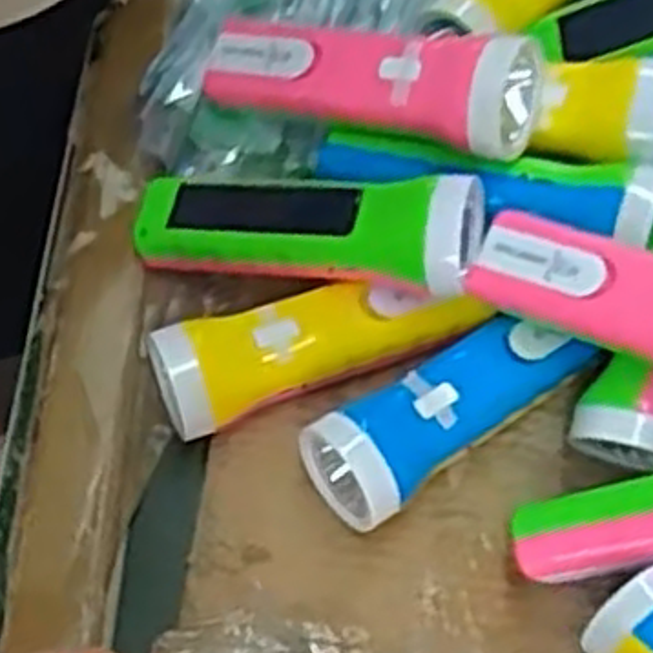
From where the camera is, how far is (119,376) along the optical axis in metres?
0.55

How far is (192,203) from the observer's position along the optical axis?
568 mm

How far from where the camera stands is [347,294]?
0.55 m

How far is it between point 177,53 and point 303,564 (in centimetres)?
27.6

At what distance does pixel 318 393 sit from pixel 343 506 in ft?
0.23

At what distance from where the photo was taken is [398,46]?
555 mm

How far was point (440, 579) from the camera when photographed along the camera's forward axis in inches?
20.54

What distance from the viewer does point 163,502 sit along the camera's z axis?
1.769ft

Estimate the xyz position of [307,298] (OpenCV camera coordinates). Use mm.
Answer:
(-10, -13, 554)

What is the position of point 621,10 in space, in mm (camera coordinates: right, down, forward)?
(140, -150, 591)

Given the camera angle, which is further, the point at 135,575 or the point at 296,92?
the point at 296,92

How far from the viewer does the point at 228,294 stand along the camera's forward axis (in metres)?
0.58

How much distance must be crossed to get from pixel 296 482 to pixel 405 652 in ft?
0.30

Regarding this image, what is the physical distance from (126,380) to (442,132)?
18.6cm

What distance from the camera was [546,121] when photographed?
1.864 ft

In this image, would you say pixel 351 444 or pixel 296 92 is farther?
pixel 296 92

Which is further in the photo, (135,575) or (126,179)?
(126,179)

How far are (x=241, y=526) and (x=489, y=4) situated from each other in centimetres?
31.2

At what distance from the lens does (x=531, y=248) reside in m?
0.52

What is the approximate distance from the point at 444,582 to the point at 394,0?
31.7 cm

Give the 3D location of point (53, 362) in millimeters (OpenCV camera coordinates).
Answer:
(-134, 17, 562)
